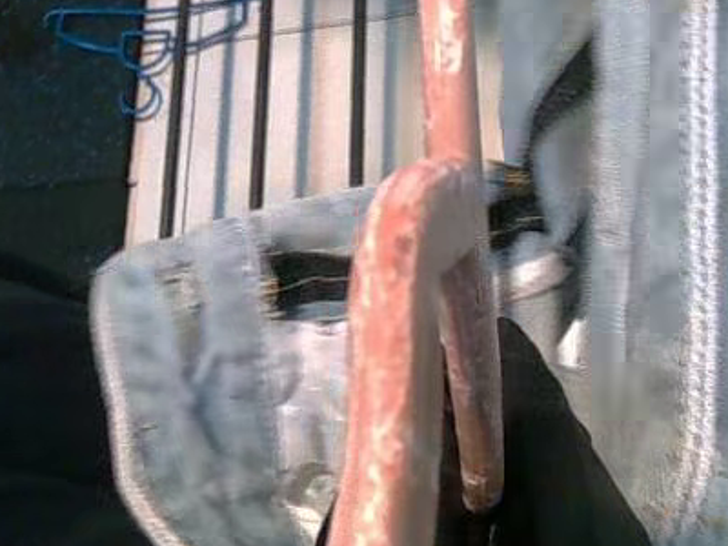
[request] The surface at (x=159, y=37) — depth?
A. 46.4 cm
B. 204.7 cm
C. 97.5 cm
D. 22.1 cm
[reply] C
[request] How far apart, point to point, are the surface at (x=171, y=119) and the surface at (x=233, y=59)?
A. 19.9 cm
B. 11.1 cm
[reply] B
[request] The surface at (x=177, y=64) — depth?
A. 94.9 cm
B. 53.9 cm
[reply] A
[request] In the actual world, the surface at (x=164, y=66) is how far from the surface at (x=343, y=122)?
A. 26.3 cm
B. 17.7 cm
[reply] A
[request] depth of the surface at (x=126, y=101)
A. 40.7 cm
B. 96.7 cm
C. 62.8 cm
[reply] B
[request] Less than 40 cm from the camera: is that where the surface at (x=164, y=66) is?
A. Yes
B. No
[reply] B
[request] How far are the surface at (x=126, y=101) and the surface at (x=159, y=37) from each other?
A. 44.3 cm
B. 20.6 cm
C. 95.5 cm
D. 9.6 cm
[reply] D
